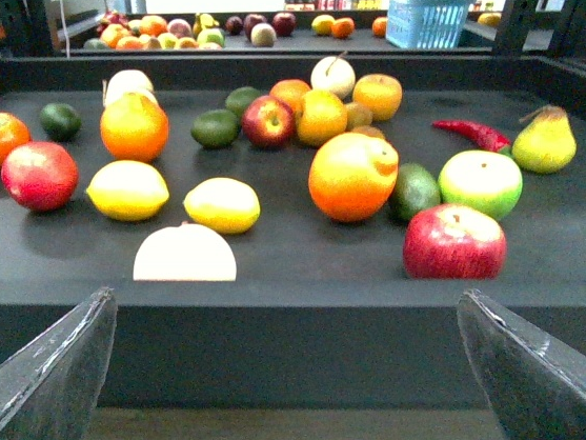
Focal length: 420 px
the red apple seen at (453, 241) ahead of fingertips along the tool axis = 199 mm
which closer to hand, the green apple seen at (479, 179) or the orange seen at (356, 167) = the orange
left or right from the gripper to the red apple seen at (453, 241) = right
